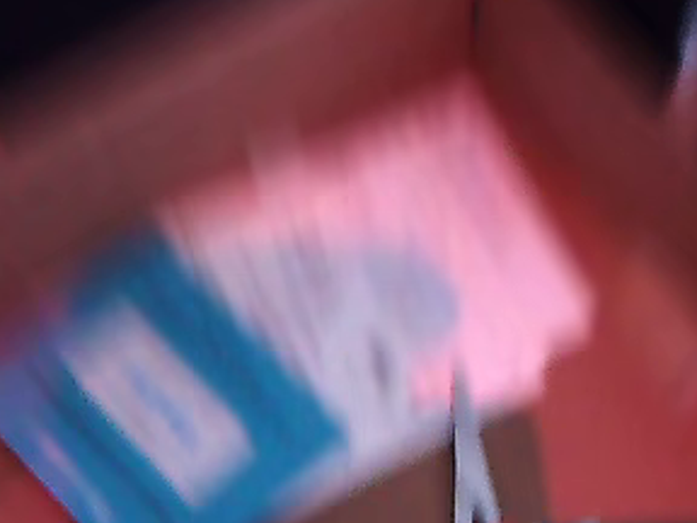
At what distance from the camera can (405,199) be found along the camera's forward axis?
0.304 metres

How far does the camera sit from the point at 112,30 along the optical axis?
1.073ft

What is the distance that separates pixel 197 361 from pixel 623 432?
11.1 centimetres

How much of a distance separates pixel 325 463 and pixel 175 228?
76mm

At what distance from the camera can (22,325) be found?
0.295 m

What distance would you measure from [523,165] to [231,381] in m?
0.100

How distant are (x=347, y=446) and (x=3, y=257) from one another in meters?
0.093

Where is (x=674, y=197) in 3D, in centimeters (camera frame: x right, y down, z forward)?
(7.9, -1.6, 26.0)

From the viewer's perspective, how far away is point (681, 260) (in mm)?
276

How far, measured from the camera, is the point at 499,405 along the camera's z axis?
281 millimetres

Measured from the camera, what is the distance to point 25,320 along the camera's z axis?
0.968 feet

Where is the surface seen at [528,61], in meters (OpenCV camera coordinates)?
(0.047, -0.053, 0.288)

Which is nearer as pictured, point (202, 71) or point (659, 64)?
point (202, 71)

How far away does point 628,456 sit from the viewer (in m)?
0.273

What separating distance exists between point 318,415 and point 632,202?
99 millimetres

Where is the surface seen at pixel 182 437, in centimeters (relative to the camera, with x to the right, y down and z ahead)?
(-4.1, 4.4, 28.0)

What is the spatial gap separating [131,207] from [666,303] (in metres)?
0.142

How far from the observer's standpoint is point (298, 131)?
0.307 metres

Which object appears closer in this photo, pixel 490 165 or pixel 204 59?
pixel 204 59

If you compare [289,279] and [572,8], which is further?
[289,279]

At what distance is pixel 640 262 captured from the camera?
0.293 meters
